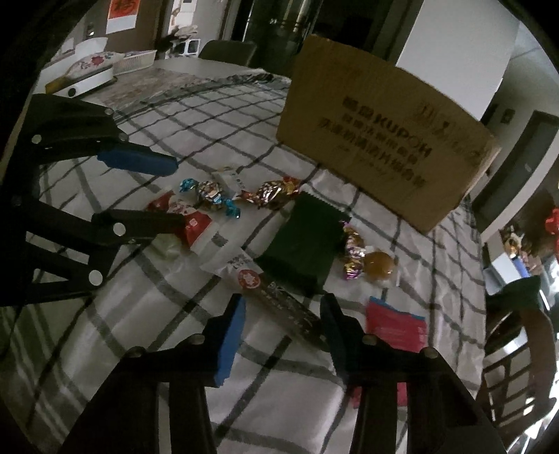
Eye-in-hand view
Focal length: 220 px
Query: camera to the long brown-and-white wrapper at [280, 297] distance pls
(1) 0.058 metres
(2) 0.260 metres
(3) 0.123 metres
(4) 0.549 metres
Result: 3
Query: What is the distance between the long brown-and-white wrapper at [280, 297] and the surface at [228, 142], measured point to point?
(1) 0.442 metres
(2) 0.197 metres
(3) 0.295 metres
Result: 2
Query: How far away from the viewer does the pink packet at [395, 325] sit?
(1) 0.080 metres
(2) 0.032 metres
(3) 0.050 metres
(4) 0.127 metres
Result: 4
